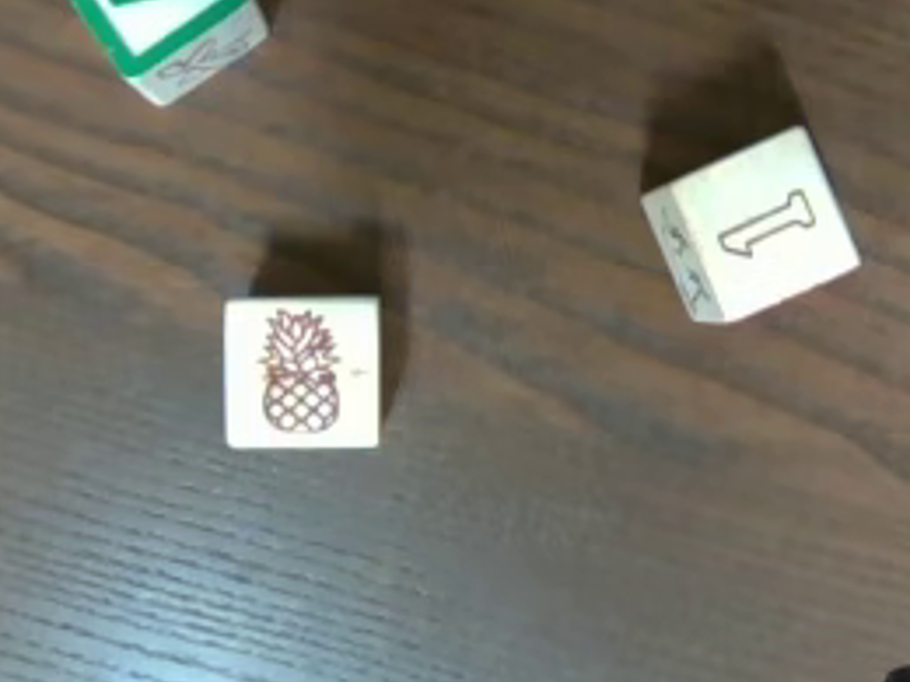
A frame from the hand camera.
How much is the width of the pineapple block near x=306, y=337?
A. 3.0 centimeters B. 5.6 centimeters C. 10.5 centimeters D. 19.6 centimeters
A
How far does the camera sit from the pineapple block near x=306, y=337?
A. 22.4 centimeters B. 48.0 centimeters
A
